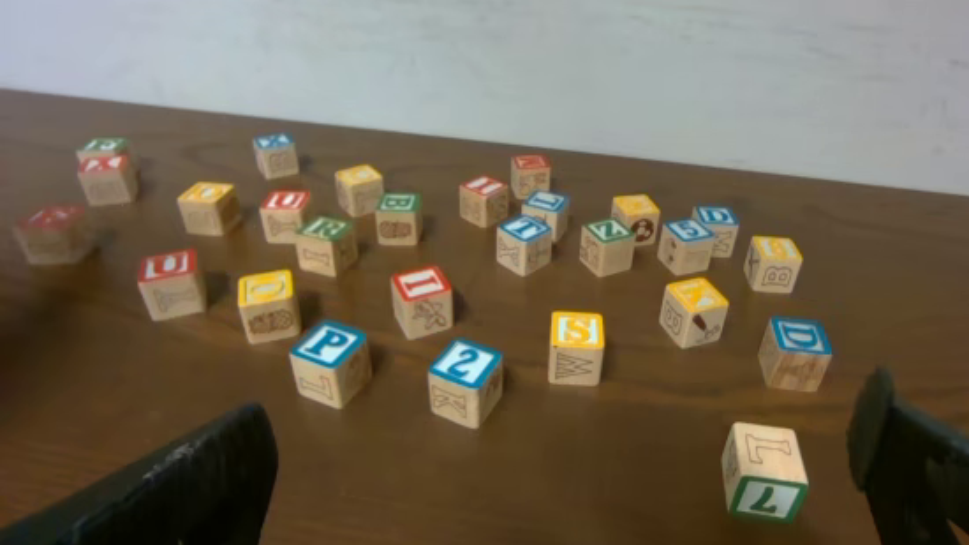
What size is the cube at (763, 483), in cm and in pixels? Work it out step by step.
Physical size ≈ 4.1 cm
Edges: (759, 517), (770, 428)
Size in pixels = sqrt((770 - 759)^2 + (517 - 428)^2) = 90 px
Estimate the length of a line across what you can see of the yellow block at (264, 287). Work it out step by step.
Physical size ≈ 2.9 cm
Edges: (240, 291), (290, 284)
Size in pixels = sqrt((290 - 240)^2 + (291 - 284)^2) = 50 px
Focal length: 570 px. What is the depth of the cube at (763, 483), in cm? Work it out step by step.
Depth = focal length * physical size / size in pixels = 570 * 4.1 / 90 = 26.0 cm
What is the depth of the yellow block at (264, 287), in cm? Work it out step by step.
Depth = focal length * physical size / size in pixels = 570 * 2.9 / 50 = 33.1 cm
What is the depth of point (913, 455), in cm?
8.0
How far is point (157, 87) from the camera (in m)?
0.649
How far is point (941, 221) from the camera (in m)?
0.537
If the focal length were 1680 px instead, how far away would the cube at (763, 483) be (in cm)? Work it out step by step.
Depth = focal length * physical size / size in pixels = 1680 * 4.1 / 90 = 76.5 cm
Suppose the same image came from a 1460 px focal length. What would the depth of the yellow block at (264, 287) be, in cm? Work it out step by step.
Depth = focal length * physical size / size in pixels = 1460 * 2.9 / 50 = 84.7 cm
